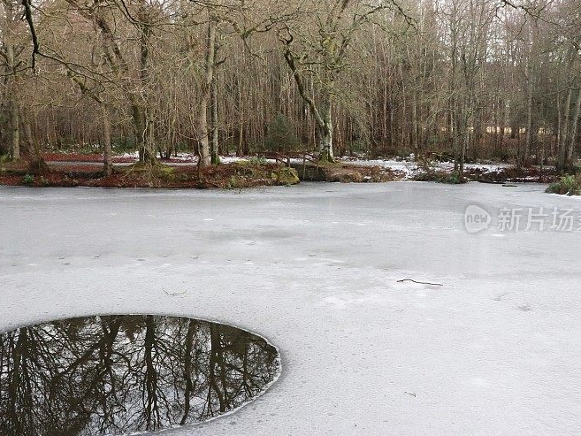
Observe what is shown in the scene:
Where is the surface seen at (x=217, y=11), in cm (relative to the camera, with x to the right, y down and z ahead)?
(-78, -223, 590)

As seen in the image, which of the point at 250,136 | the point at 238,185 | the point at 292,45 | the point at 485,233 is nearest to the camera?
the point at 485,233

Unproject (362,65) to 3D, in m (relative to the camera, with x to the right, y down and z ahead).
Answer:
(3.46, -7.39, 26.22)

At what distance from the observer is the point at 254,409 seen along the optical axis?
3.16m

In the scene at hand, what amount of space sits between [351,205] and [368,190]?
4.22 m

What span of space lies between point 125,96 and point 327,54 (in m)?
10.0

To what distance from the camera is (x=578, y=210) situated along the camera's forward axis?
39.8ft

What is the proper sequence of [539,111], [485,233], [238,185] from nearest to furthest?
[485,233], [238,185], [539,111]

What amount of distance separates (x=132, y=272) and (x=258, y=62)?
2835cm

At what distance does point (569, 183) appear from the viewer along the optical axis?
51.9 feet

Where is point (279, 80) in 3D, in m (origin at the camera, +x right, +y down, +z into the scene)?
(-0.75, -9.08, 35.87)

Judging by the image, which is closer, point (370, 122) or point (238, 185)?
point (238, 185)

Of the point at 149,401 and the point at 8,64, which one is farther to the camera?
the point at 8,64

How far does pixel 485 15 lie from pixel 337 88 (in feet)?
29.2

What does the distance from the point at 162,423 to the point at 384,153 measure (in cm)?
2957

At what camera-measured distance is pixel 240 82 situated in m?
34.2

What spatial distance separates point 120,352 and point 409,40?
27.4 metres

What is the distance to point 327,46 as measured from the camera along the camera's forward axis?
2124cm

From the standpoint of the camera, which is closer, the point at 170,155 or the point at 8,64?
the point at 8,64

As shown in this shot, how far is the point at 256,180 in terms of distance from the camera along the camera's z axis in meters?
18.2

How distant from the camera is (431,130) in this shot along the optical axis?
1270 inches

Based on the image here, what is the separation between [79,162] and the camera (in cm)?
2506

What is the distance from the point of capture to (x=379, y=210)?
40.3ft
